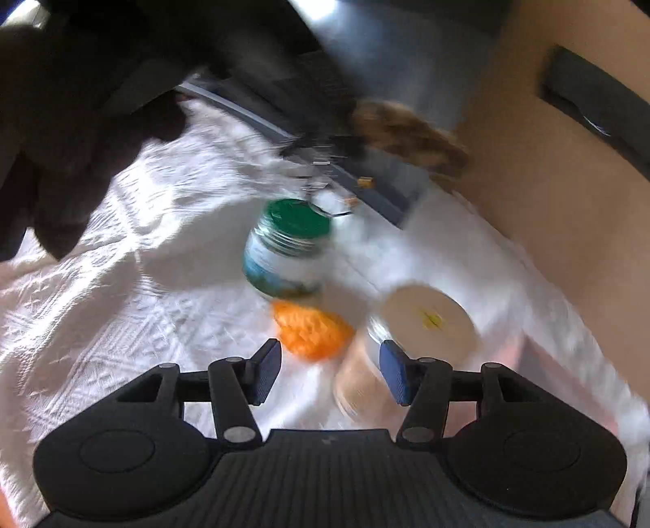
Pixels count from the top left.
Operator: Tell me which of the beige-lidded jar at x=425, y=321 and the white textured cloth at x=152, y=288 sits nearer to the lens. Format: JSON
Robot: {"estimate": "beige-lidded jar"}
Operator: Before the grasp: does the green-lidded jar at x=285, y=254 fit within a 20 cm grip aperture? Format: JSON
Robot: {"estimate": true}
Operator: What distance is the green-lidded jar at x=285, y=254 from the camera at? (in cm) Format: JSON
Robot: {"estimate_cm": 25.2}
